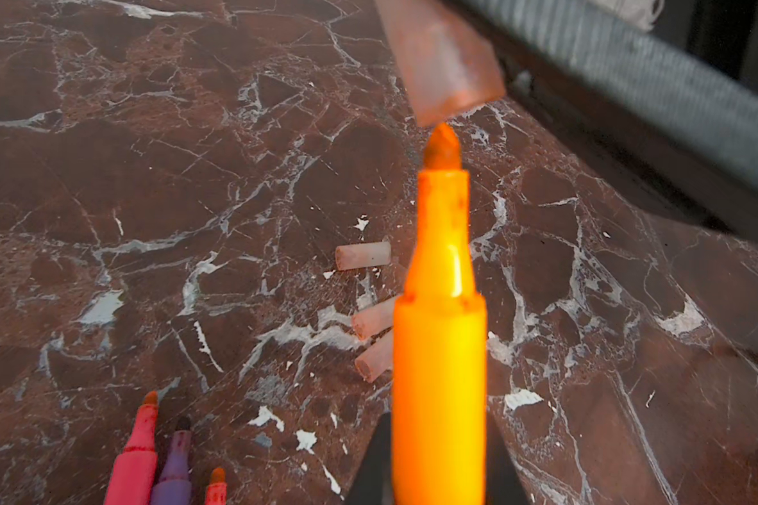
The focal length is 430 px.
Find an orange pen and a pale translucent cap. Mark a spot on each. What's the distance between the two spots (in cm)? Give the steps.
Orange pen: at (440, 307), depth ≈ 6.4 cm
Pale translucent cap: at (444, 56), depth ≈ 6.4 cm
Gap in the image plane ≈ 3.5 cm
Depth gap = 6.4 - 6.4 = 0.0 cm
Total distance = √(gap in the image plane² + depth gap²) = √(3.5² + 0.0²) = 3.5 cm
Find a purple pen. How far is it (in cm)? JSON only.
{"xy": [170, 493], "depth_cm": 17.7}
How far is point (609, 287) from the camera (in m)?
0.37
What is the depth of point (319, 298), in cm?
27.2
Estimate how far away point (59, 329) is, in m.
0.21
